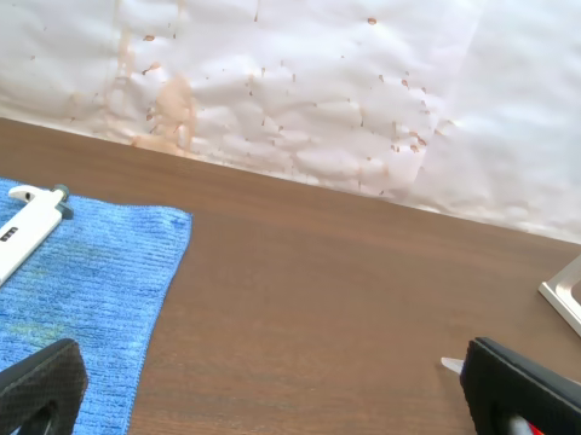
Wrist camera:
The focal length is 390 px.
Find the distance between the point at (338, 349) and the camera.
33.9cm.
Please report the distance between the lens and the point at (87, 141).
54.2cm.
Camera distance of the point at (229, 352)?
30.3cm.
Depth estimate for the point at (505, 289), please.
50.5cm.
